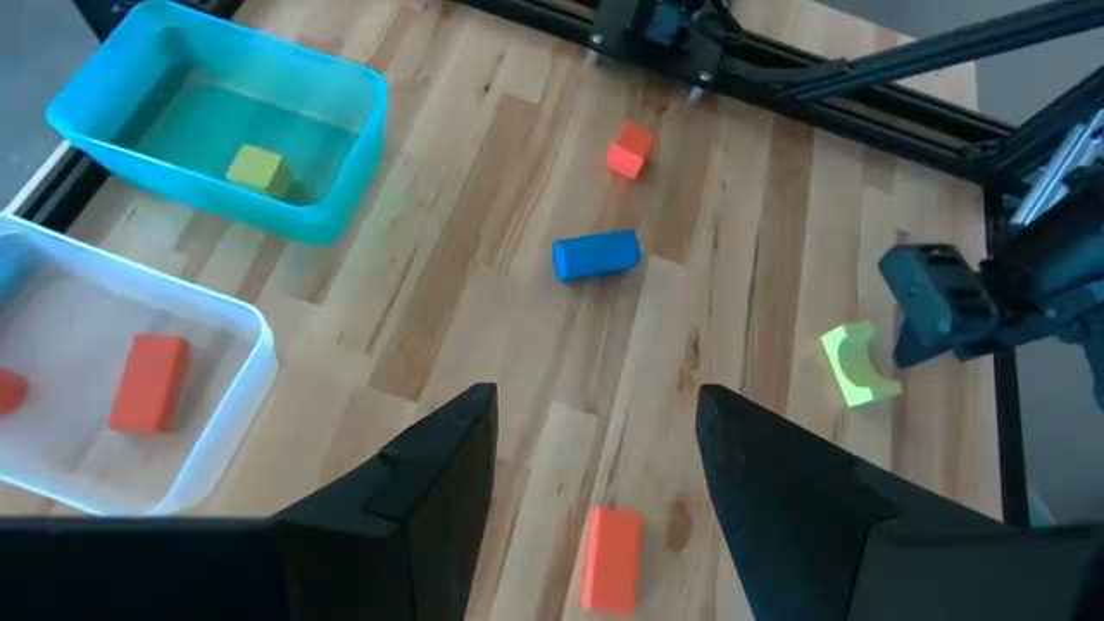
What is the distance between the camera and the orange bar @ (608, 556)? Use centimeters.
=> approximately 35.3cm
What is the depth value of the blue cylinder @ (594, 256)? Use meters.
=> approximately 0.420m
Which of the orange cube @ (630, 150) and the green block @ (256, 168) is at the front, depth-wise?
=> the green block
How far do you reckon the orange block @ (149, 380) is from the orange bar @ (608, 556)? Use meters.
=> approximately 0.307m
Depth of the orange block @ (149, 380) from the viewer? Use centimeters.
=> approximately 34.3cm
